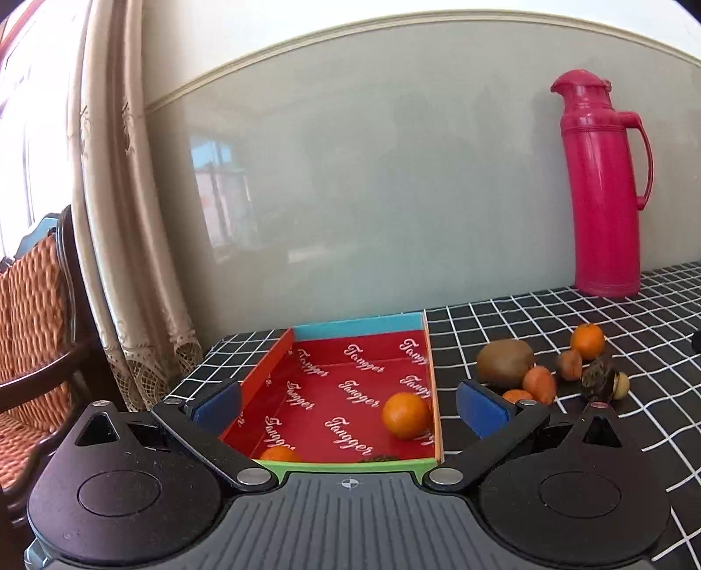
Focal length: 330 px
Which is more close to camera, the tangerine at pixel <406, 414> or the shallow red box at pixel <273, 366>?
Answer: It's the tangerine.
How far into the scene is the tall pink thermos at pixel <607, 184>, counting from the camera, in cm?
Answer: Its depth is about 37.0 cm.
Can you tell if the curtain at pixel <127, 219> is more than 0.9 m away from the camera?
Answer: no
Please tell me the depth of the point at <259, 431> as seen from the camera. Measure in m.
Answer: Close to 0.286 m.
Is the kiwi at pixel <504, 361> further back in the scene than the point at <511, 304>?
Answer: no
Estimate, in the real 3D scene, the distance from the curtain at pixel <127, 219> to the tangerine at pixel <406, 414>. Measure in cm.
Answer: It's about 61.1 cm.
